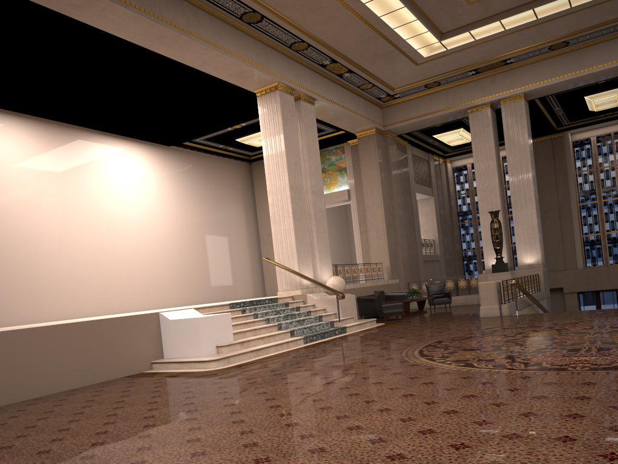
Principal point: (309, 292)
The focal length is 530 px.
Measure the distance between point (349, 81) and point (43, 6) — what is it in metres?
9.32

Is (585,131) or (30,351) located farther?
(585,131)

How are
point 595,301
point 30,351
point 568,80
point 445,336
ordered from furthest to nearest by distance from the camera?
point 595,301, point 568,80, point 445,336, point 30,351

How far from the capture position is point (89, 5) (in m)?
9.17

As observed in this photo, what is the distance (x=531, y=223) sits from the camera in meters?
16.5

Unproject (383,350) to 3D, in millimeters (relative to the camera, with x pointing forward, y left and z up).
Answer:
(8340, -1169, -893)

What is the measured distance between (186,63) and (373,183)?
8411 mm

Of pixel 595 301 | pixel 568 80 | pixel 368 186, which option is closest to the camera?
pixel 568 80

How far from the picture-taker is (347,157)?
19786 mm

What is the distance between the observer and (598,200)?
21889mm

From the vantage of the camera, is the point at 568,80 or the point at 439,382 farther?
the point at 568,80

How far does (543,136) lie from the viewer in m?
22.2

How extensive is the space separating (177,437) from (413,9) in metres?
11.9

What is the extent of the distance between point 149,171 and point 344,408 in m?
14.3

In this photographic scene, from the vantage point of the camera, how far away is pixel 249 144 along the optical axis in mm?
18431

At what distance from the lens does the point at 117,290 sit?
51.1 ft

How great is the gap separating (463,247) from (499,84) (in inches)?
376

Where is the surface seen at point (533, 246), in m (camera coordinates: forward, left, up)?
(16.52, -6.96, 1.46)

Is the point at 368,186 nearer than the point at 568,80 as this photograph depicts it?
No

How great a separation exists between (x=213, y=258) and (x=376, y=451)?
16.4 metres

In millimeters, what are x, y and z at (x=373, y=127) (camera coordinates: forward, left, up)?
(18262, -2208, 5672)

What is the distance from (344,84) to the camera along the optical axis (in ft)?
53.5

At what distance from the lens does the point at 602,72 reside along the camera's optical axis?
50.1ft
